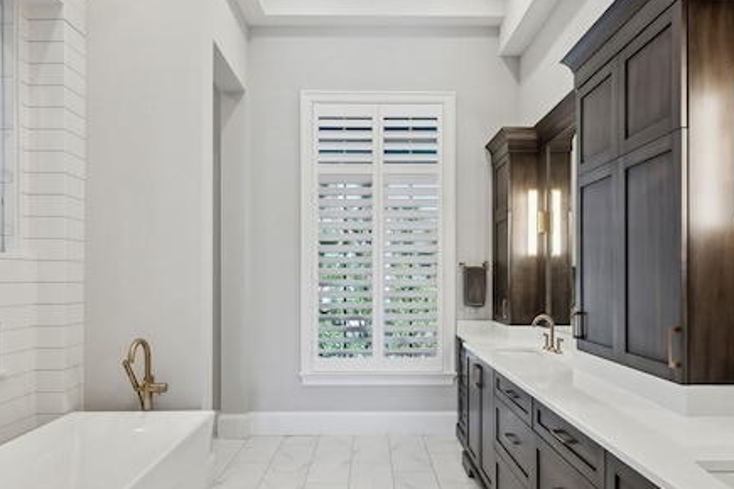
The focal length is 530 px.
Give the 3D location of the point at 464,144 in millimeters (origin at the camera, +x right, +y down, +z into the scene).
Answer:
(841, -854, 4569)

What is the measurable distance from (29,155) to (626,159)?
306 cm

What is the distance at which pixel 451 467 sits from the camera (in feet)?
11.9

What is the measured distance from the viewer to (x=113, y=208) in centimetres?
317

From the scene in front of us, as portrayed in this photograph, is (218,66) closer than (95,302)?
No

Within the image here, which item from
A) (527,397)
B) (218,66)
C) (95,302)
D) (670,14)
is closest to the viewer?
(670,14)

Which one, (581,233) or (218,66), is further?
(218,66)

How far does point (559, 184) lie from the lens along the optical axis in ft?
12.0

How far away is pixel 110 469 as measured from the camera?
103 inches

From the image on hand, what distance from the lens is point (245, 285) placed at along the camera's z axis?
438 centimetres

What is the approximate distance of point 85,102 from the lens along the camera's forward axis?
320 centimetres

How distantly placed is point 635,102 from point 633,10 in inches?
13.6

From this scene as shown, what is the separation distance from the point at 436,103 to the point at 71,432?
3.53 meters

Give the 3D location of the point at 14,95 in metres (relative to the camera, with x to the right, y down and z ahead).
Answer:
(-1.91, -0.80, 2.93)

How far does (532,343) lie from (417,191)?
1.58 metres

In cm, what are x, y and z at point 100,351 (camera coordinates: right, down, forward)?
(-158, 64, 312)

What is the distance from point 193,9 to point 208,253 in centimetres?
146

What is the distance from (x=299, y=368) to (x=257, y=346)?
0.40 metres

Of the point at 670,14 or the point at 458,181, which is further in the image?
the point at 458,181

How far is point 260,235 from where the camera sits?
4460mm

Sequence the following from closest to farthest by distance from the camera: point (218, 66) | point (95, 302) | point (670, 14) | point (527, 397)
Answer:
point (670, 14) → point (527, 397) → point (95, 302) → point (218, 66)

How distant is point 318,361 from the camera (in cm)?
437

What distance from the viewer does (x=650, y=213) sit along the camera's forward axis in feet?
6.33
